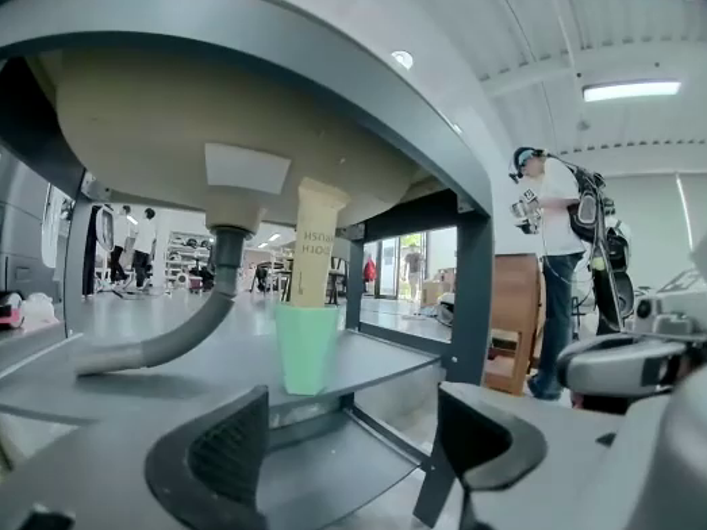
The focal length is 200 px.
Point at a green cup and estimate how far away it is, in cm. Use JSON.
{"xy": [307, 346], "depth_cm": 18.8}
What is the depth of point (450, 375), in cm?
33.6
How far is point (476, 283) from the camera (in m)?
0.313
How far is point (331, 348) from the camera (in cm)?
20.7
